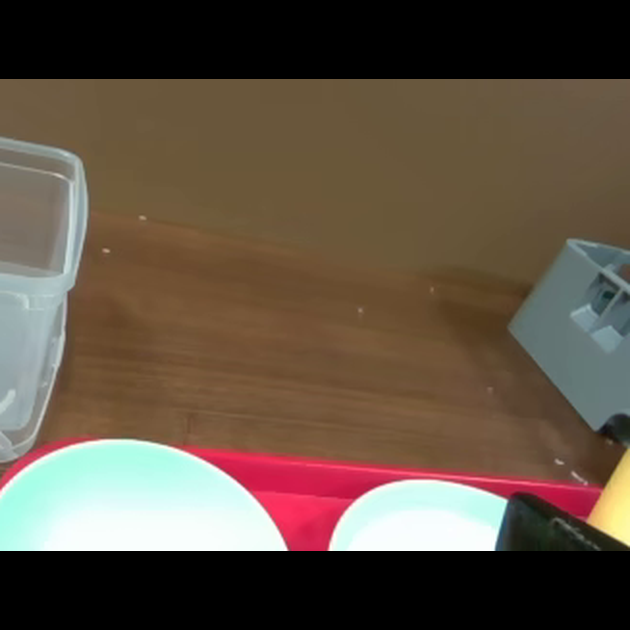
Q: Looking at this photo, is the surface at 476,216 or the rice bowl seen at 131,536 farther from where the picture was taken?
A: The surface at 476,216.
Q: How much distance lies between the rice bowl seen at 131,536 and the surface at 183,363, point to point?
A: 161 millimetres.
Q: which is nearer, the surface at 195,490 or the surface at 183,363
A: The surface at 195,490.
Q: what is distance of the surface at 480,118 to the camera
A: 636 millimetres.
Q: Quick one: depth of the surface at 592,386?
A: 548 millimetres.
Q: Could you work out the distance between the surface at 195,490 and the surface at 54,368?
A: 141 millimetres.
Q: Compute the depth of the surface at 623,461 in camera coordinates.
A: 370 millimetres.
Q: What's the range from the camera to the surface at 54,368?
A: 361 millimetres.
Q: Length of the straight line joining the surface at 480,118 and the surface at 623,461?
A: 378 millimetres.
